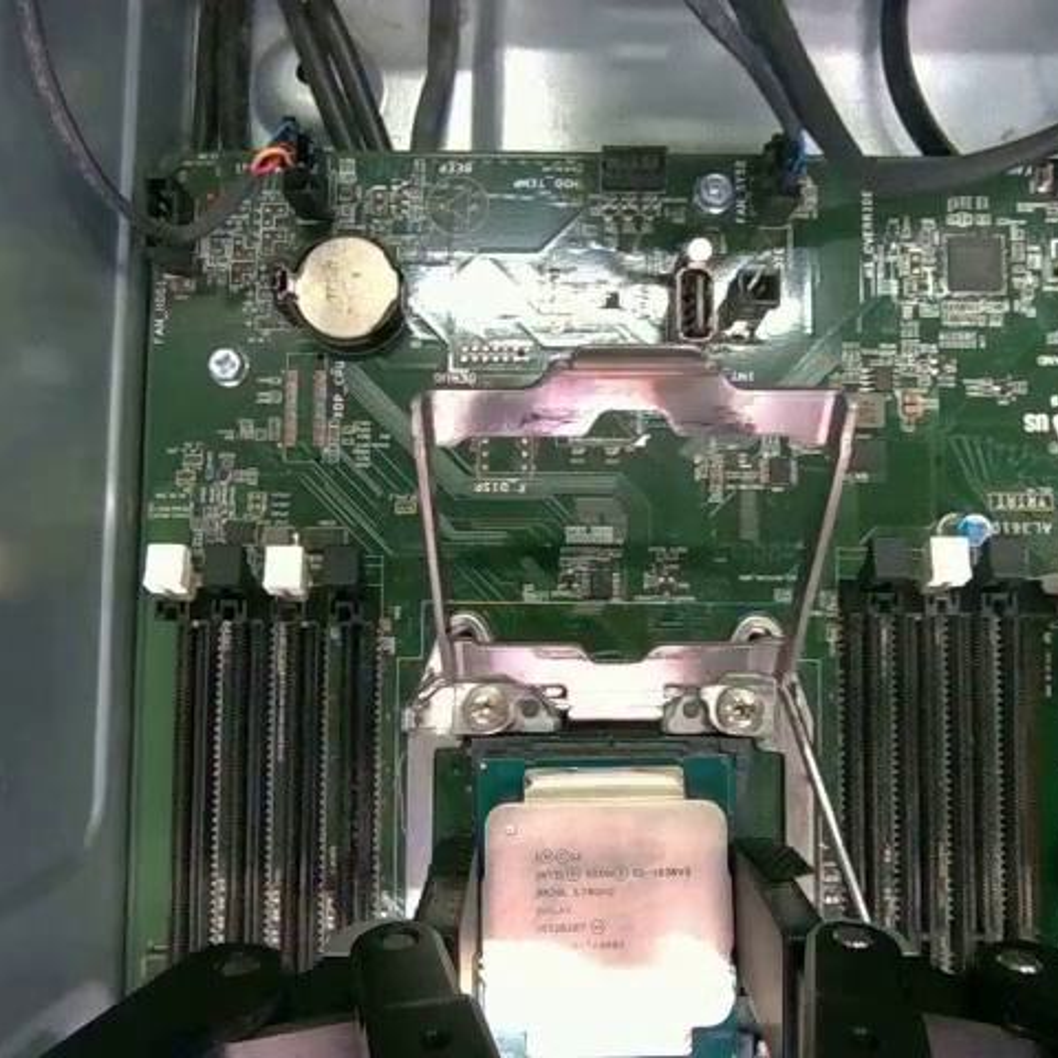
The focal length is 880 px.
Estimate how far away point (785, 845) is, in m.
0.162
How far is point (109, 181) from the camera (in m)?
0.144
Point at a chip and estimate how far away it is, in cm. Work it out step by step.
Position in the image: (973, 254)
Endpoints: (946, 264), (1006, 264)
Span in pixels = 1006 - 946 = 60 px
True span ≈ 1.2 cm
Depth = focal length × true span / span in pixels = 880 × 1.2 / 60 = 17.6 cm
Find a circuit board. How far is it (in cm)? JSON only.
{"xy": [1028, 413], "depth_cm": 17.0}
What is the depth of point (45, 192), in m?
0.140
